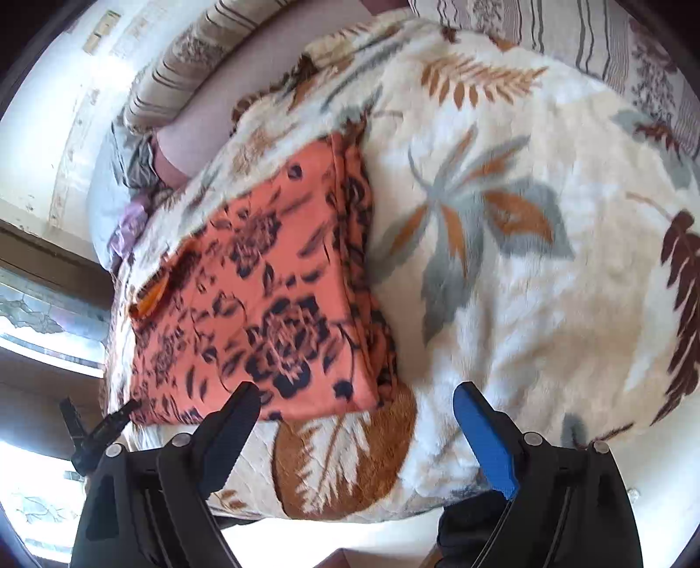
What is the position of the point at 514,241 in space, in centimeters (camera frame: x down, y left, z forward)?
(-3.8, -9.1, 13.1)

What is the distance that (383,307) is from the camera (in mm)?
168

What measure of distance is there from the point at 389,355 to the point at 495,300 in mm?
68

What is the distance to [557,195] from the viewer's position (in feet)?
0.395

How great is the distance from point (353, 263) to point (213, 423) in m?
0.134

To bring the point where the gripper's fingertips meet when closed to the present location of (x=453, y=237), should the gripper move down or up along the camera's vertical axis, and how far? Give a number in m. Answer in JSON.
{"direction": "up", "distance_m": 0.079}

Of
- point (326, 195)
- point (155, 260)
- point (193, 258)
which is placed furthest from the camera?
point (155, 260)

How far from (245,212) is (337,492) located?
11.54 inches

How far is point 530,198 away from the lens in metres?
0.130

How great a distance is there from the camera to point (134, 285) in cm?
58.3

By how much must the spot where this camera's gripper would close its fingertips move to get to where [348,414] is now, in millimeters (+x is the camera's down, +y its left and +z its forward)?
(33, 5, 36)

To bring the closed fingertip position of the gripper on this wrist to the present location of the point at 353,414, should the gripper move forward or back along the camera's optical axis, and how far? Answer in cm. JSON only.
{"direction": "forward", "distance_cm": 3.4}

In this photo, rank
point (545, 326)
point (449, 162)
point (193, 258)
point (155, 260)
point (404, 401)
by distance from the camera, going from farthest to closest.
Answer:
point (155, 260) → point (193, 258) → point (449, 162) → point (404, 401) → point (545, 326)

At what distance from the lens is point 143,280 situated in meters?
0.528

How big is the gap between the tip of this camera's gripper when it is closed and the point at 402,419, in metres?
0.042

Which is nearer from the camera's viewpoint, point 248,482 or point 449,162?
point 449,162

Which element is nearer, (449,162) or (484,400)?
(484,400)

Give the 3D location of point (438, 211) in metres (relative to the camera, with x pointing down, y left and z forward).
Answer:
(-0.063, -0.055, 0.163)

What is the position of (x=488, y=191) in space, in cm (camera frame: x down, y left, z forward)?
(-7.5, -8.6, 14.7)

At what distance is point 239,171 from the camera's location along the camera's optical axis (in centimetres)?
37.9

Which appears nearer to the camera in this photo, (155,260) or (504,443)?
(504,443)

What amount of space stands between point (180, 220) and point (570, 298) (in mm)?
658

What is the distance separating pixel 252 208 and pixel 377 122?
0.164 m

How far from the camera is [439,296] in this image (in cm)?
14.9

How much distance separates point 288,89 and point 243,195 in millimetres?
319

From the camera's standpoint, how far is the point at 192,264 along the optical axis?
316 millimetres

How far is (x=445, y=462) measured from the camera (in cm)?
12.7
